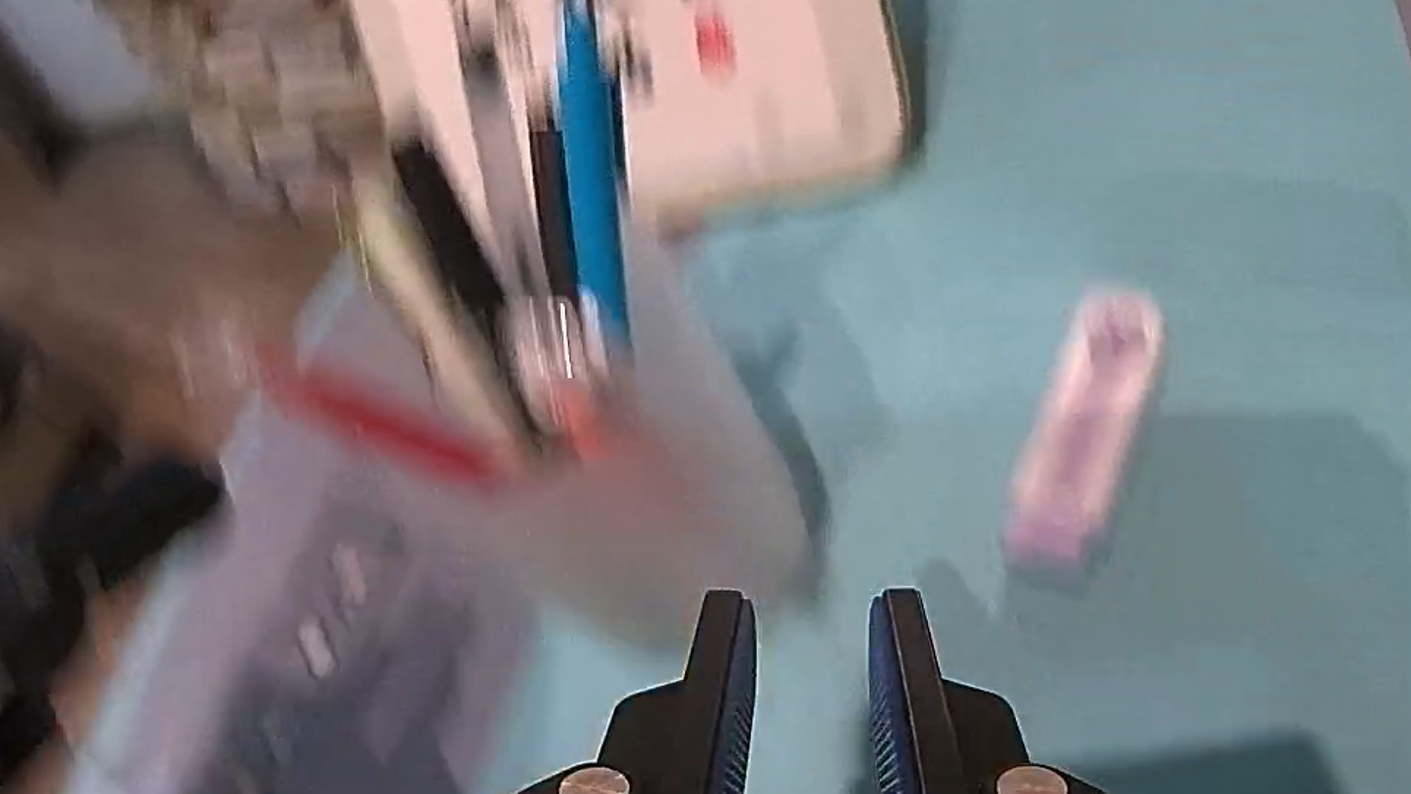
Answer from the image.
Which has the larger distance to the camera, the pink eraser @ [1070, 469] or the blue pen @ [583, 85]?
The pink eraser is the farther one.
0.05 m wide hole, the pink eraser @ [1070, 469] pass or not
yes
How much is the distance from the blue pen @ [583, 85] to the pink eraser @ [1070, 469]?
It's about 0.138 m.
